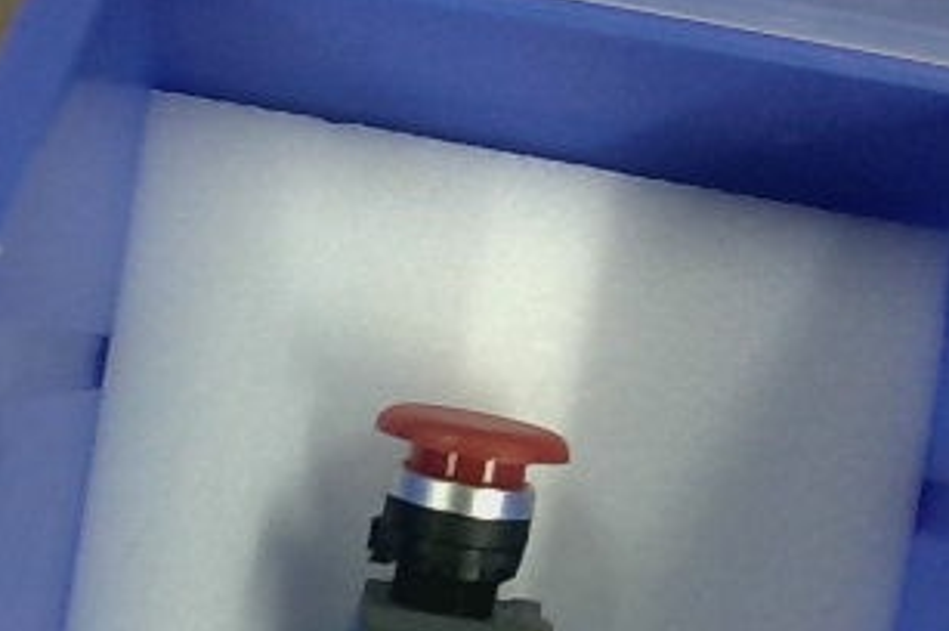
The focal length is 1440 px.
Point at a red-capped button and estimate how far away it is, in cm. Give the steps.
Pixel: (474, 450)
Endpoints: (391, 434), (565, 463)
Size in the image = √((565 - 391)² + (463 - 434)²) = 176 px
Physical size ≈ 3.3 cm
Depth = focal length · physical size / size in the image = 1440 · 3.3 / 176 = 27.0 cm
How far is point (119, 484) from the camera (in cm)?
30.4
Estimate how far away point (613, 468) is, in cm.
30.3
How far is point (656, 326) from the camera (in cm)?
30.1
